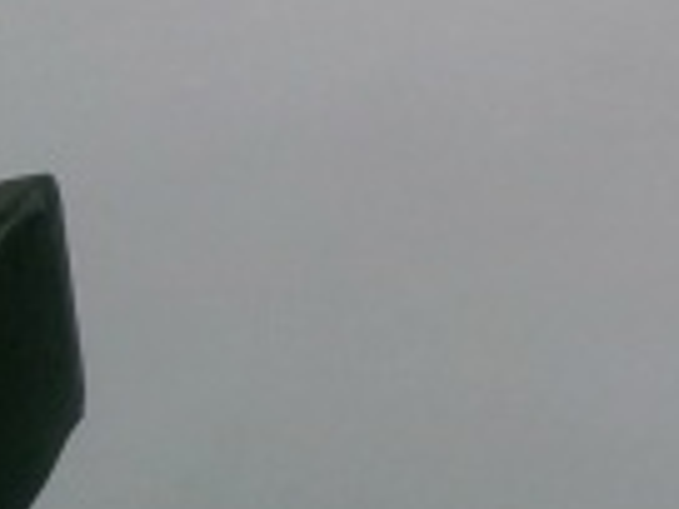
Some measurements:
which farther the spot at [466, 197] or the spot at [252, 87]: the spot at [252, 87]
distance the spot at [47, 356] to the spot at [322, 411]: 0.14 m
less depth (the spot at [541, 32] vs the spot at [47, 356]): the spot at [47, 356]
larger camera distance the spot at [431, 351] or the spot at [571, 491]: the spot at [431, 351]
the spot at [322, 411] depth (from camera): 0.23 m
